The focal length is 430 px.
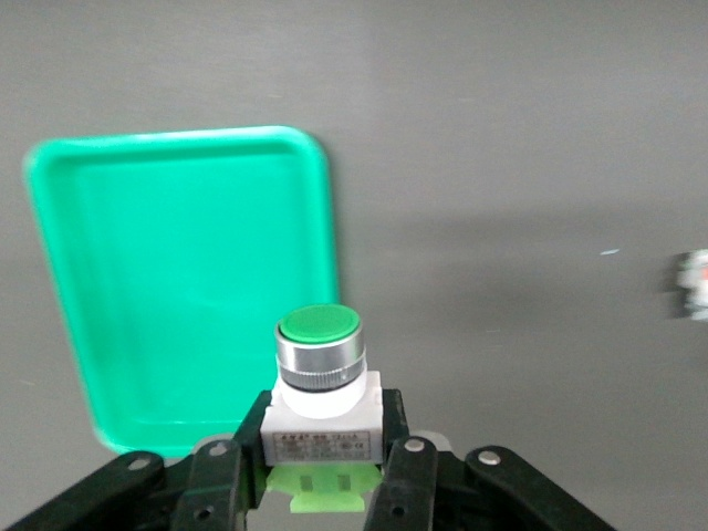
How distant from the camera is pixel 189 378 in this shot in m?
0.463

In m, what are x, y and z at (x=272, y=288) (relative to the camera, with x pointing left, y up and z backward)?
(0.084, -0.018, -0.428)

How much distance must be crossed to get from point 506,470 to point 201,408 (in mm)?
438

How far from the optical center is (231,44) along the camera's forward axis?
0.365m

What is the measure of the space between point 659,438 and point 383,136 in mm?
441

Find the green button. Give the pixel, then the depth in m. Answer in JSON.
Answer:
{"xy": [320, 371], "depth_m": 0.130}

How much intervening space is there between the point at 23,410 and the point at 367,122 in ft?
1.636

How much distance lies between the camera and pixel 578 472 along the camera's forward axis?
483 mm

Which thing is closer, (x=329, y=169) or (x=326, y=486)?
(x=326, y=486)

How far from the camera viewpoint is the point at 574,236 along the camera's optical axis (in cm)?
40.2

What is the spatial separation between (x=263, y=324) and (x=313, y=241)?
113 millimetres

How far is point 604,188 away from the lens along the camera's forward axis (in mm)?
388

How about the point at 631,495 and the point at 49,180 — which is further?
the point at 631,495

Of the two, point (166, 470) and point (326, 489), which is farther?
point (326, 489)

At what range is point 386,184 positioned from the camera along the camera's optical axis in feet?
1.297

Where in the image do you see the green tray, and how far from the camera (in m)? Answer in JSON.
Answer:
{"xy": [166, 288], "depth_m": 0.433}

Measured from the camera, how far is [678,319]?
1.385 feet

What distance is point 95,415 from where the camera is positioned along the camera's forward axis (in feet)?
1.461

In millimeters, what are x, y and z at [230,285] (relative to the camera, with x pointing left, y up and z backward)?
(127, -16, -430)
